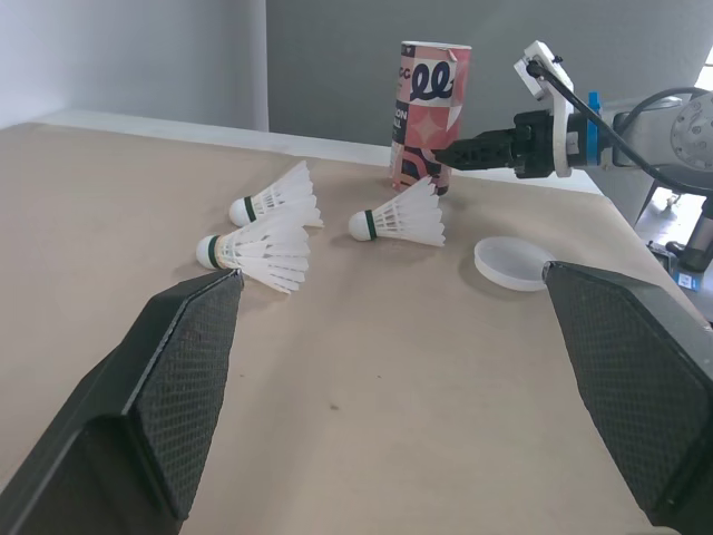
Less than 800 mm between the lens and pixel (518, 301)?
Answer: yes
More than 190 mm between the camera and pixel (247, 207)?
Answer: yes
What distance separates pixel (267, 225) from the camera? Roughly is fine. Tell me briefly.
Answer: 333 mm from the camera.
